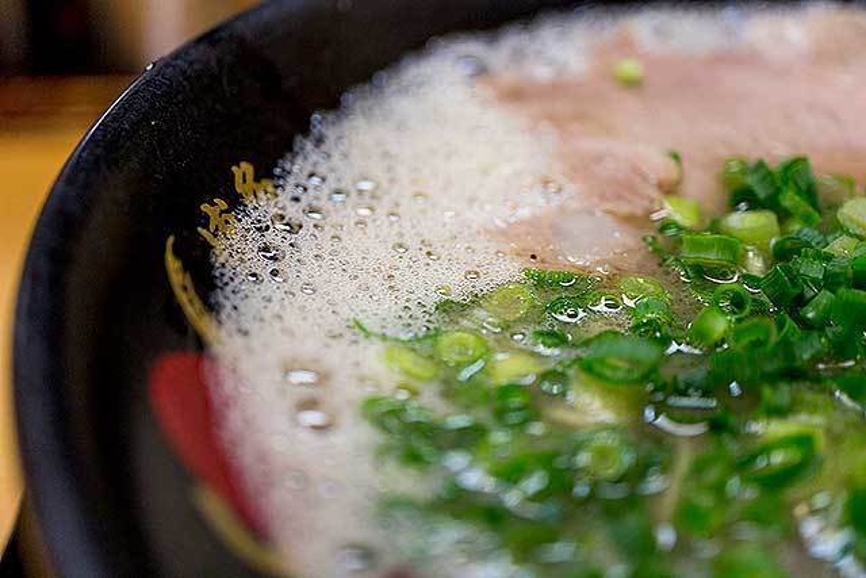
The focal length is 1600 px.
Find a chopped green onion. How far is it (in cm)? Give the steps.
Location: (620, 358)
Endpoints: (581, 359), (661, 358)
Apparent size = sqrt((661 - 581)**2 + (359 - 358)**2) = 80 px
True size ~ 1.0 cm
Distance = focal length * true size / apparent size = 1600 * 1.0 / 80 = 20.0 cm
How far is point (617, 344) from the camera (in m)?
0.212
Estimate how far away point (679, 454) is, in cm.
20.3
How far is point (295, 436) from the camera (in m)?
0.202
